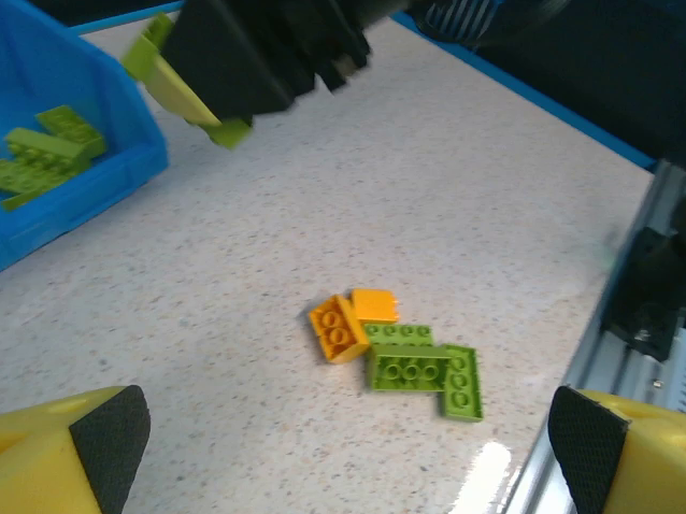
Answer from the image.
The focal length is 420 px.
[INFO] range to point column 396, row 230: 0.457 metres.
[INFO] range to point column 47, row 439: 0.066 metres.
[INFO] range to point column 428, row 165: 0.536 metres.
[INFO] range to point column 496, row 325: 0.411 metres.
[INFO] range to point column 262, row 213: 0.432 metres.
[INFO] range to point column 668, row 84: 0.621 metres.
